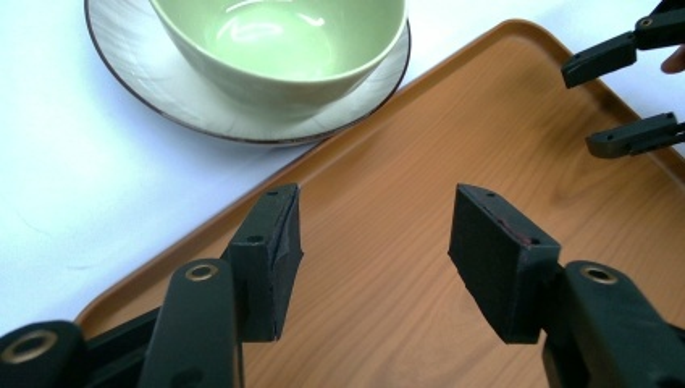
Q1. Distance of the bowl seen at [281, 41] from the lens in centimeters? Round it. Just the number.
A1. 22

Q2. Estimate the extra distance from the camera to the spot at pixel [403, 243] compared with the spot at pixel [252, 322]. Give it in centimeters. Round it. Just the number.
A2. 13

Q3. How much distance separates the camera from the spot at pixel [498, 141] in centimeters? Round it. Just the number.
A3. 24

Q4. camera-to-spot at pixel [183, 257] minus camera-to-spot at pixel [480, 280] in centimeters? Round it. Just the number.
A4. 9

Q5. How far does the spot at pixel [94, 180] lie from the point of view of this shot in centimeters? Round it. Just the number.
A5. 18

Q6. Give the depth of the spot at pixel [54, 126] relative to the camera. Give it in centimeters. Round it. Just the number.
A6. 19

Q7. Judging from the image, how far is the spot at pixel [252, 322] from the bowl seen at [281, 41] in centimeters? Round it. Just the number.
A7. 20

